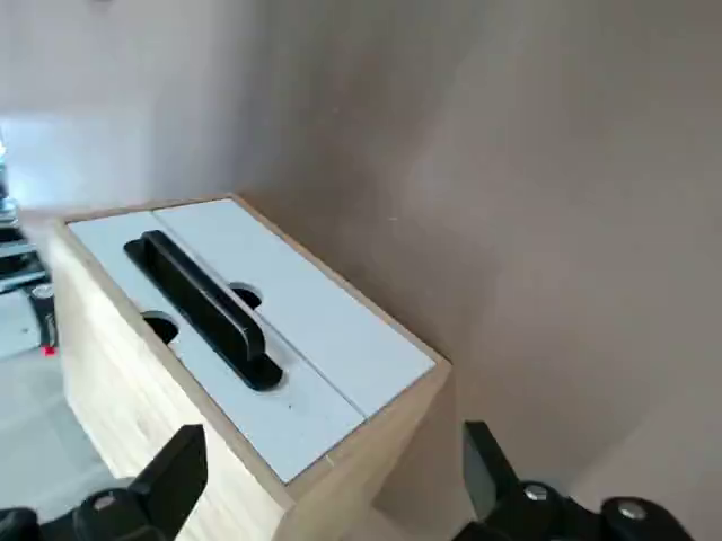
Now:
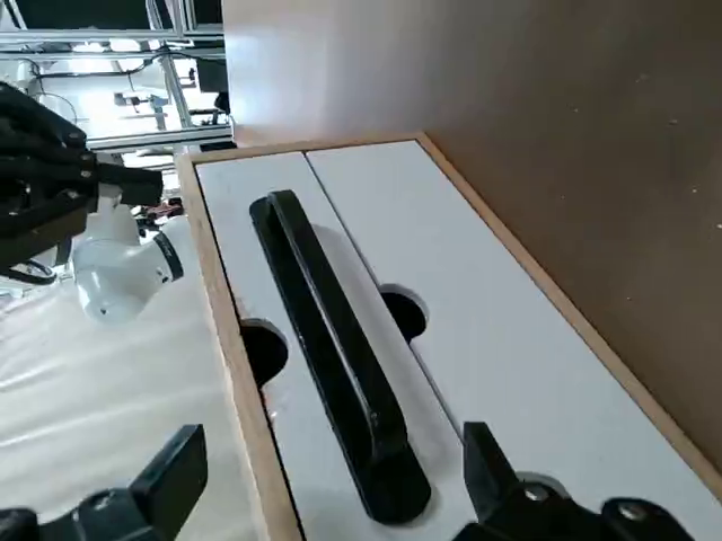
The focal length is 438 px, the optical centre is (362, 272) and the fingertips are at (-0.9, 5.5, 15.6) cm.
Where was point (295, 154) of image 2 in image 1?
[143, 213]
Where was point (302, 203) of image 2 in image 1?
[169, 237]
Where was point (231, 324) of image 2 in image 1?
[136, 315]
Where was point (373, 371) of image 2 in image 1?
[241, 311]
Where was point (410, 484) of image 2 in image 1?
[269, 371]
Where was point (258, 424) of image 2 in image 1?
[173, 361]
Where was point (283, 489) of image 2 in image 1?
[199, 388]
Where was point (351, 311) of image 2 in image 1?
[219, 286]
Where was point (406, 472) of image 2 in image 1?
[266, 367]
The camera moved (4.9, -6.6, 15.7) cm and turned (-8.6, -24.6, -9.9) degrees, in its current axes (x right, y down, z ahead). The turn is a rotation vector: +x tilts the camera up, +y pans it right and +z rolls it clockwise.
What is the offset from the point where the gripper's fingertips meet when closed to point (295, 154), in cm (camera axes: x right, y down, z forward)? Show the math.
Same point in image 1: (143, 213)
Lens distortion: small
With the camera's turn undone = (143, 213) rotated by (8.6, 24.6, 9.9) degrees = (360, 134)
Shift in x = 360 - 295 = 65 px
Pixels from centre = 360 - 362 = -2 px
Depth = (focal length · move right - pixels from centre · move ahead) / shift = (438 · 4.9 - (-2) · 15.7) / 65 = (2146.2 - (-31.4)) / 65 = 2177.6 / 65 = 33.5 cm
Right of the camera = (x - centre x) · depth / focal length = (295 - 362) · 33.5 / 438 = -5.1 cm
Down from the camera = (y - centre y) · depth / focal length = (154 - 272) · 33.5 / 438 = -9.0 cm
Offset = (right, down, depth) - fingertips = (-5.1, -9.0, 33.5) - (-0.9, 5.5, 15.6) = (-4.2, -14.5, 17.9) cm
Between the fingers? no
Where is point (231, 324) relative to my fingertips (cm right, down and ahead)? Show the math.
Same point in image 1: (136, 315)
Lens distortion: small
With the camera's turn undone = (136, 315) rotated by (8.6, 24.6, 9.9) degrees = (343, 227)
Shift in x = 343 - 231 = 112 px
Pixels from centre = 343 - 362 = -19 px
Depth = (focal length · move right - pixels from centre · move ahead) / shift = (438 · 4.9 - (-19) · 15.7) / 112 = (2146.2 - (-298.3)) / 112 = 2444.5 / 112 = 21.8 cm
Right of the camera = (x - centre x) · depth / focal length = (231 - 362) · 21.8 / 438 = -6.5 cm
Down from the camera = (y - centre y) · depth / focal length = (324 - 272) · 21.8 / 438 = 2.6 cm
Offset = (right, down, depth) - fingertips = (-6.5, 2.6, 21.8) - (-0.9, 5.5, 15.6) = (-5.6, -2.9, 6.2) cm
Between the fingers? no
